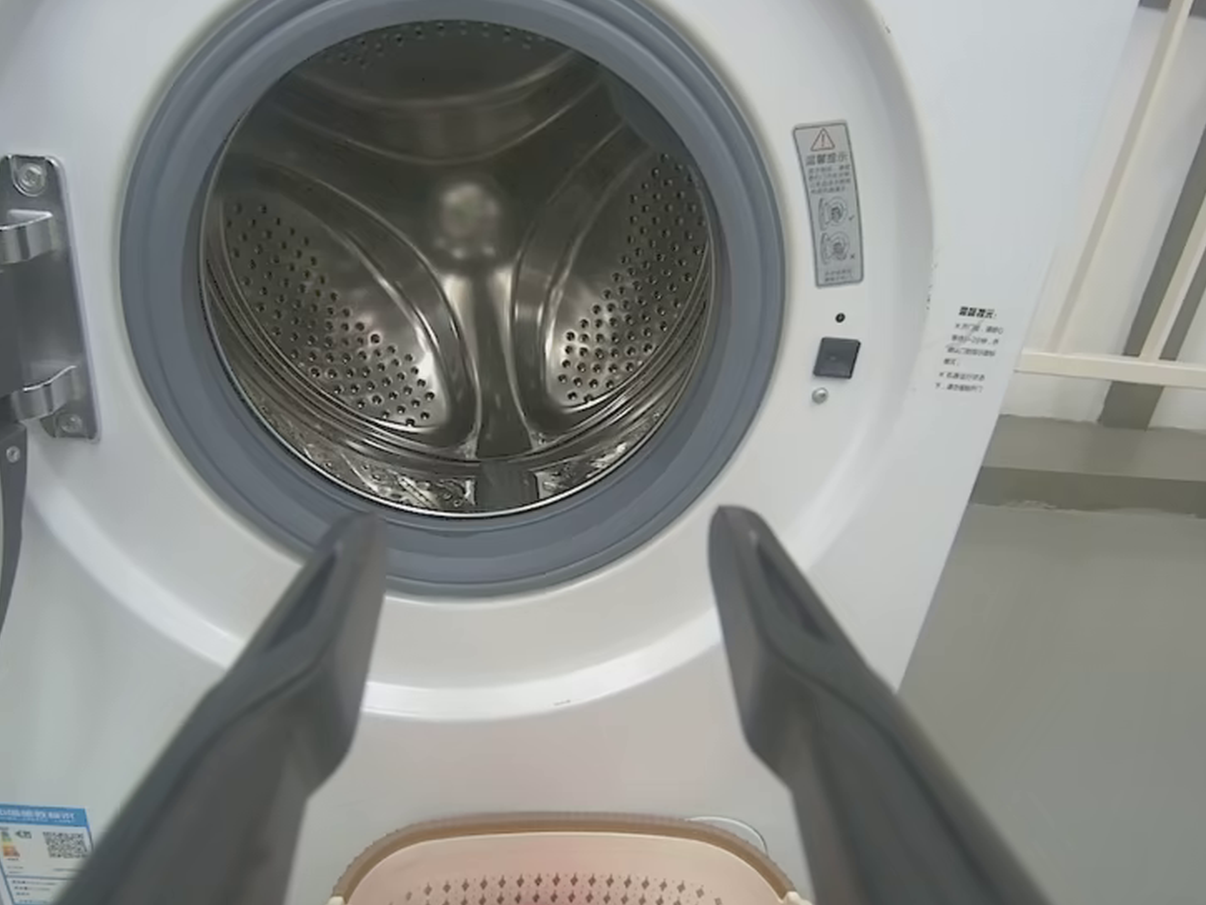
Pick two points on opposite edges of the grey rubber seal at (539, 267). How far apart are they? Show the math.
Physical size ≈ 33.7 cm
Opposite edges: (122, 267), (780, 267)
Apparent size = 780 - 122 = 658 px
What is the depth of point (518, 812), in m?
0.56
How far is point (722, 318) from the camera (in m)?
0.45
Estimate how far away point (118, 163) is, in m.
0.38
